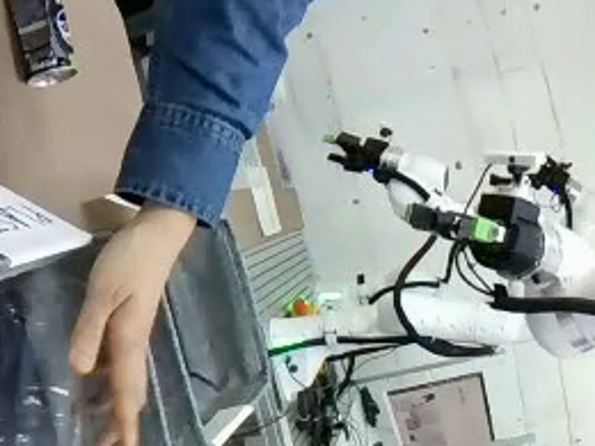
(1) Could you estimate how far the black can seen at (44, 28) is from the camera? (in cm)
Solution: 78.7 cm.
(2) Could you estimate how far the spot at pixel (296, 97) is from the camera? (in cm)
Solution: 317.6 cm.
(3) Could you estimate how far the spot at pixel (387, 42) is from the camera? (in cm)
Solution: 309.5 cm.
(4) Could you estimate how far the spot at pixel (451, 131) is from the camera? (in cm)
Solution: 306.2 cm.
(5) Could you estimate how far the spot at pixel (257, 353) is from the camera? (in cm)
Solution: 103.5 cm.
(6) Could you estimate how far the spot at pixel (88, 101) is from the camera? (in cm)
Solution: 93.7 cm.
